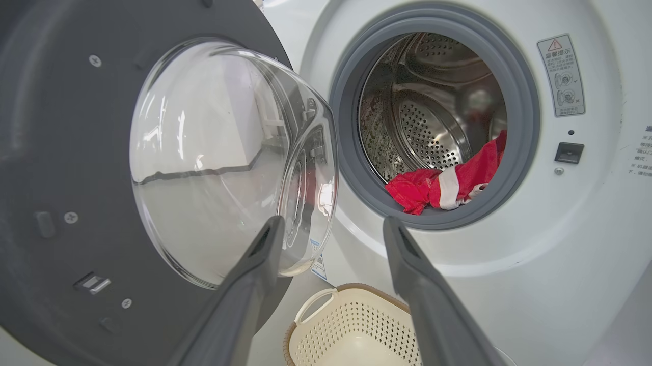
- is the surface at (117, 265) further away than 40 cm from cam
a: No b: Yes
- a
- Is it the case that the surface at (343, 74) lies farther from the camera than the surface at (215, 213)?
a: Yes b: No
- a
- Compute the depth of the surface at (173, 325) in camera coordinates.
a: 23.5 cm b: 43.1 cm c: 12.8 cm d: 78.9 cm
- a
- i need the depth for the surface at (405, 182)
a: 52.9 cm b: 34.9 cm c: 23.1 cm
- a
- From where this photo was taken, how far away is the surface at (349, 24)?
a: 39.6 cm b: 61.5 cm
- a
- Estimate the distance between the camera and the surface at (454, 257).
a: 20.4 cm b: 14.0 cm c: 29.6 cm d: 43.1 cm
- d
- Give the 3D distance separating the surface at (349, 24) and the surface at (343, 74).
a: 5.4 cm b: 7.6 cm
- b
